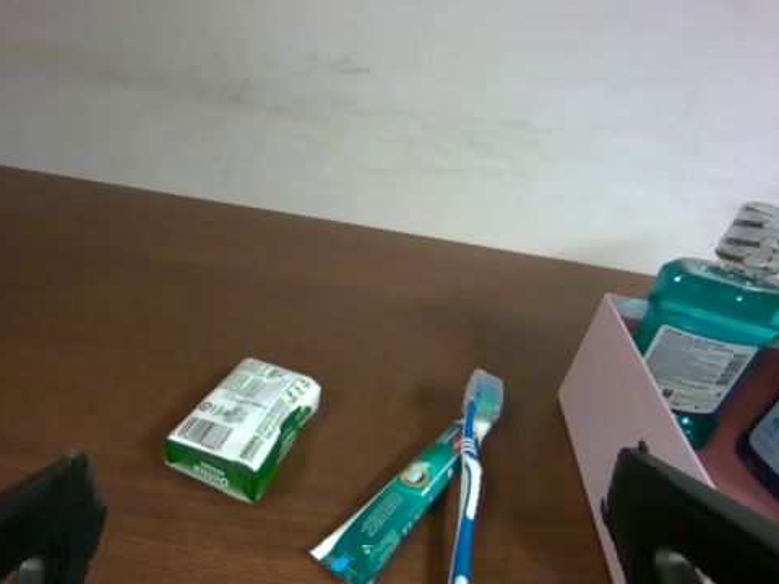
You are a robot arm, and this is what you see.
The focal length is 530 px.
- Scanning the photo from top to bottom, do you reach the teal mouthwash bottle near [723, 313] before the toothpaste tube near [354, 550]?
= yes
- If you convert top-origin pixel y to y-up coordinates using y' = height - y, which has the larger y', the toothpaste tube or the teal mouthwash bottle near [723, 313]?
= the teal mouthwash bottle
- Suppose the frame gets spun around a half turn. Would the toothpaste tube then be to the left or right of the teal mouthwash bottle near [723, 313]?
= right
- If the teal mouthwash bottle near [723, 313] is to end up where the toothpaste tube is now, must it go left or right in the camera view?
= left
